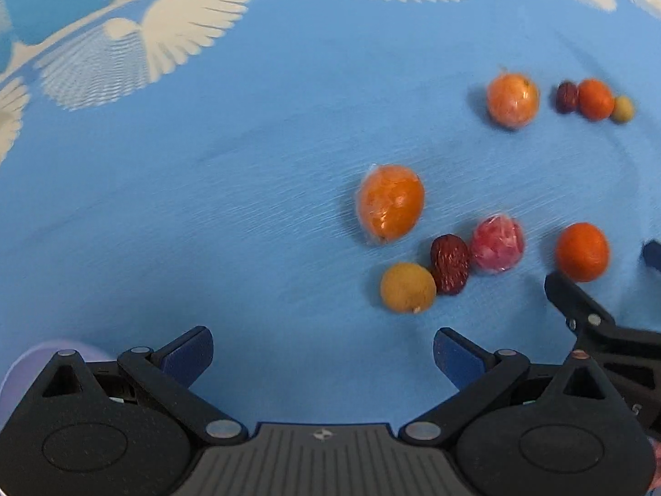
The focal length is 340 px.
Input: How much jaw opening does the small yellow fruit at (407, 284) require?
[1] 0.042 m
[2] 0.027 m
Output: [2]
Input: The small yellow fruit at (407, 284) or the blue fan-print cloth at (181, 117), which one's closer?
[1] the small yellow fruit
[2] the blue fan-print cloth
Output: [1]
